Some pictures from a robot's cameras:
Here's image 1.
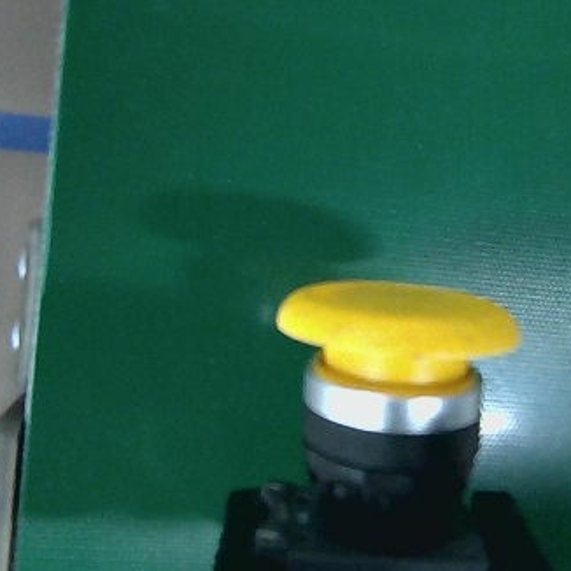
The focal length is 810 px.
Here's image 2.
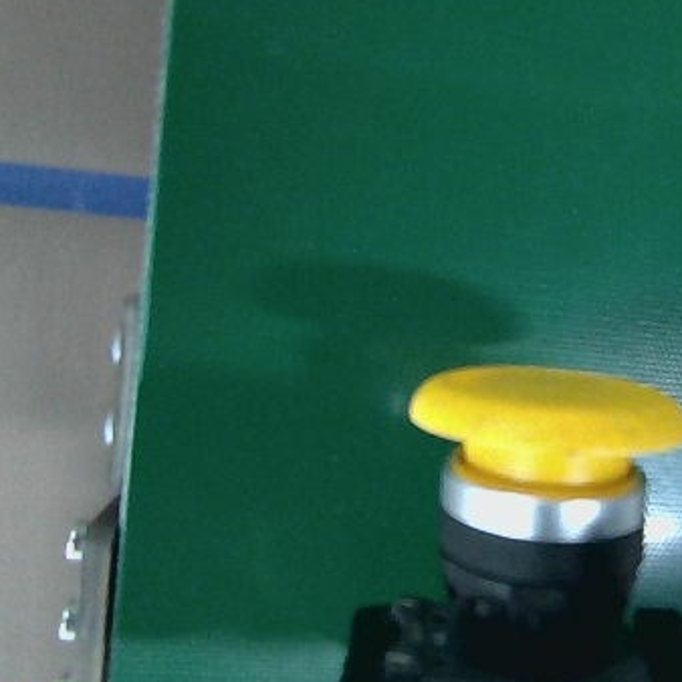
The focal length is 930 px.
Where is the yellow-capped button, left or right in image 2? Right
